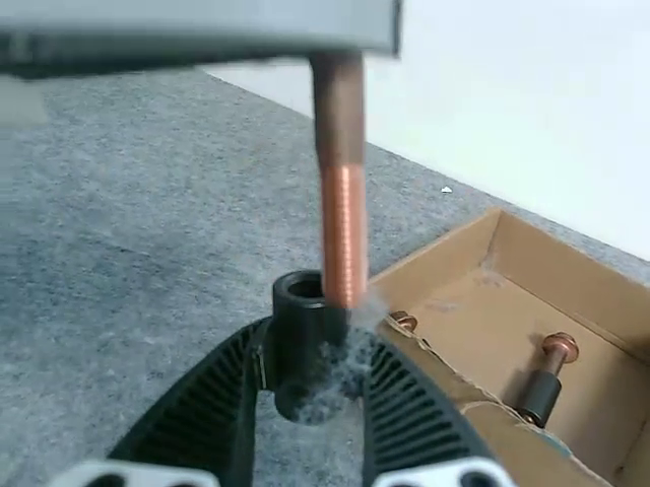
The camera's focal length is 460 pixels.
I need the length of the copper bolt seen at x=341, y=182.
55 mm
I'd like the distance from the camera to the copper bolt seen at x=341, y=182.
97 mm
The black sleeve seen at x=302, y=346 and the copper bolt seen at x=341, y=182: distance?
40 mm
